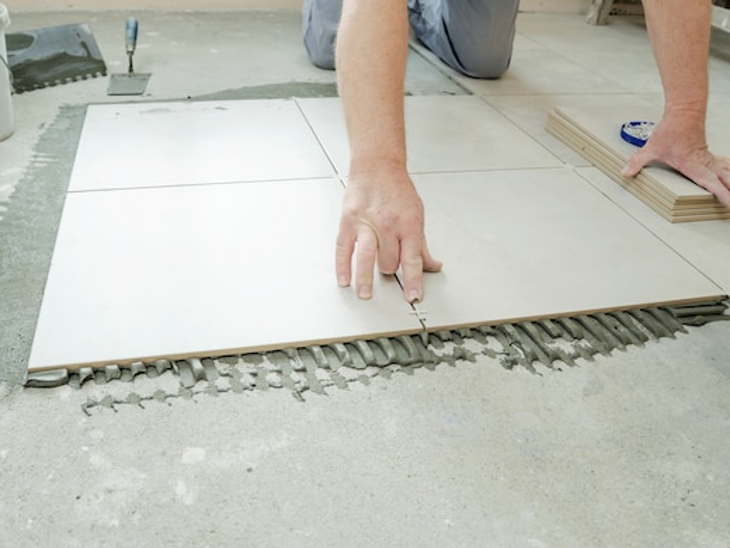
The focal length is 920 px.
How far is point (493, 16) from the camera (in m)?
2.089
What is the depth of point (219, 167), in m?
1.619
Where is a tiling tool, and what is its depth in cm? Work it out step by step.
Pixel: (54, 56)
Opposite edges: (7, 61), (100, 51)
Size in the image = sqrt((100 - 7)^2 + (61 - 51)^2) = 94 px
Real size: about 21.0 cm
Depth = focal length * real size / size in the image = 920 * 21.0 / 94 = 205.5 cm
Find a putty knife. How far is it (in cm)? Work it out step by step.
Pixel: (129, 77)
Opposite edges: (127, 94), (134, 17)
Size in the image = sqrt((134 - 127)^2 + (94 - 17)^2) = 77 px
Real size: about 16.9 cm
Depth = focal length * real size / size in the image = 920 * 16.9 / 77 = 201.9 cm
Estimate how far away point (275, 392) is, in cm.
115.0
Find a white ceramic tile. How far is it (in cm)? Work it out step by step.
Pixel: (201, 274)
Opposite edges: (47, 283), (389, 277)
Size in the image = sqrt((389 - 47)^2 + (283 - 277)^2) = 342 px
Real size: about 48.5 cm
Depth = focal length * real size / size in the image = 920 * 48.5 / 342 = 130.5 cm
